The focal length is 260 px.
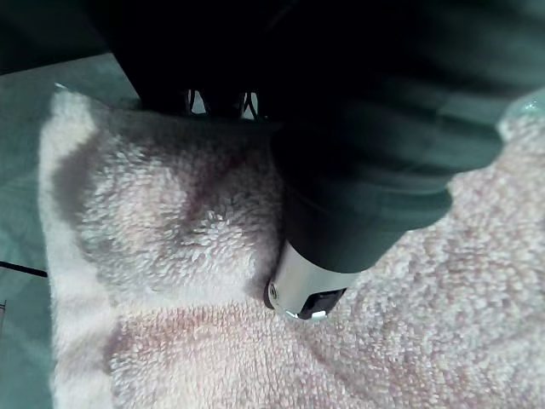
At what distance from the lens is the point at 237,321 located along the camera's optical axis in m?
0.113

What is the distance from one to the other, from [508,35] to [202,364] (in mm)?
136

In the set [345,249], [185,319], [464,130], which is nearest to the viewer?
[464,130]

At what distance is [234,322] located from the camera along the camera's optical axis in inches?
4.47

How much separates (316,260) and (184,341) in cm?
7.8

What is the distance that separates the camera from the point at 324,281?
0.239ft

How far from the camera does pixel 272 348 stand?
0.115m

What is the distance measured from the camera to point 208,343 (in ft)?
0.369

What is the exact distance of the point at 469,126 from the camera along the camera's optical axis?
44mm

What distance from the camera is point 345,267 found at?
7.0 cm

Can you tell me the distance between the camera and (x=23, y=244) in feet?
0.802

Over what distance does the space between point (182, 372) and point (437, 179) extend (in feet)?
0.395

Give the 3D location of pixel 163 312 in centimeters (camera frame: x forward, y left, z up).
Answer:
(11.1, 5.0, -4.3)

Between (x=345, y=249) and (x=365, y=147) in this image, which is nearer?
(x=365, y=147)

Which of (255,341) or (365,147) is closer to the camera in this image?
(365,147)

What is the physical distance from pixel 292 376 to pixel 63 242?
0.376 feet

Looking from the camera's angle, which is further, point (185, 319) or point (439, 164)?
point (185, 319)

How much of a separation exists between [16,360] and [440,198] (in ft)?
1.130

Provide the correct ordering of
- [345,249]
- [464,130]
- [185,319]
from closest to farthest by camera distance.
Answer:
[464,130] < [345,249] < [185,319]

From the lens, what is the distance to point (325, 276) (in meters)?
0.072

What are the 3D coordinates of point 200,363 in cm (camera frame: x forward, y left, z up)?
(11.2, 3.4, -6.5)

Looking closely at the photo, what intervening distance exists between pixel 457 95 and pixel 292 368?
0.116 m

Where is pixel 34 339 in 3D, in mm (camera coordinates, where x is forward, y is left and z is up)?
(224, 216, -111)
